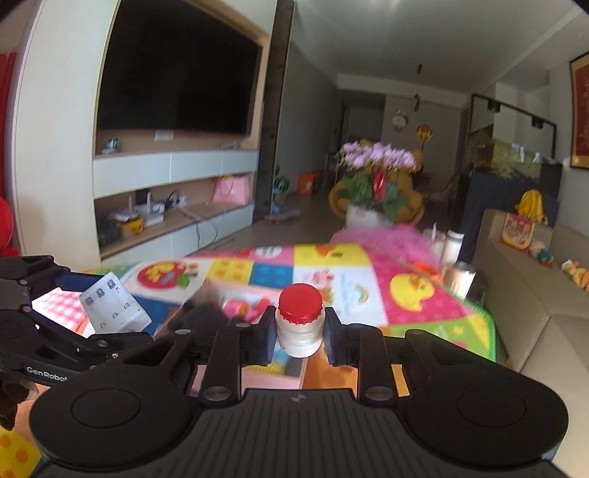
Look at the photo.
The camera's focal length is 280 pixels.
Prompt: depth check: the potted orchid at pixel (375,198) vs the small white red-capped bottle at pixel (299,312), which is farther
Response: potted orchid

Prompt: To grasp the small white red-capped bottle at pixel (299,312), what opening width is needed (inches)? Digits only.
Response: 0.8

